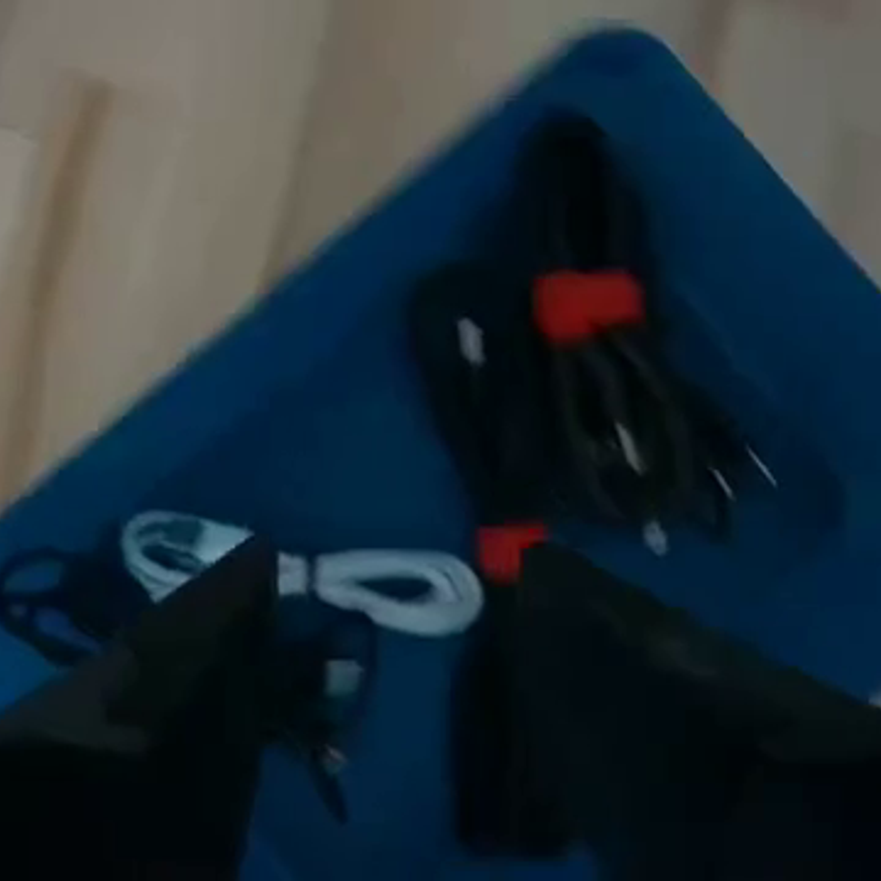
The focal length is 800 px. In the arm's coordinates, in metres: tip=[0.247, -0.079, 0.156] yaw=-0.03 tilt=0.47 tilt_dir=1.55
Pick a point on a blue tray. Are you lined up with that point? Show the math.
Blue tray: pixel (280, 441)
Going straight down, the gripper lands at: (374, 562)
Gap right in the image ≈ -0.032 m
Gap up in the image ≈ 0.041 m
Image right, in the arm's axes = (cos(yaw), sin(yaw)) = (cos(-0.03), sin(-0.03)) = (1.000, -0.030)
Image up, in the arm's axes = (-sin(yaw), cos(yaw)) = (0.030, 1.000)
Move = gap right · image right + gap up · image up = -0.032 · (1.000, -0.030) + 0.041 · (0.030, 1.000) = (-0.031, 0.042) m
New position = tip + move = (0.247, -0.079) + (-0.031, 0.042) = (0.216, -0.037) m
Distance to move = √((-0.031)² + 0.042²) = 0.052 m
Lined up (within 0.02 m)? 0.052 ≥ 0.02, so no
